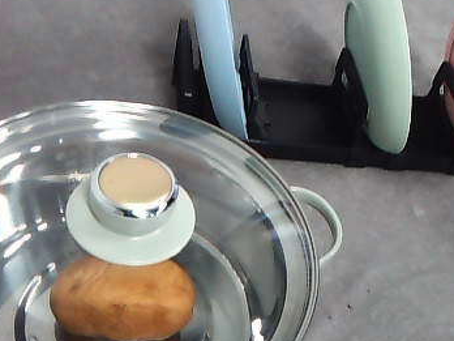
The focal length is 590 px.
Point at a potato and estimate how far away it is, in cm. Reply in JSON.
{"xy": [115, 302], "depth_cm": 38.1}
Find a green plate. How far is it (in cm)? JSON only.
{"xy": [376, 25], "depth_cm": 52.4}
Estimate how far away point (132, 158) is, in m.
0.329
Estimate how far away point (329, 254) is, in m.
0.421
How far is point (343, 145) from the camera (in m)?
0.661
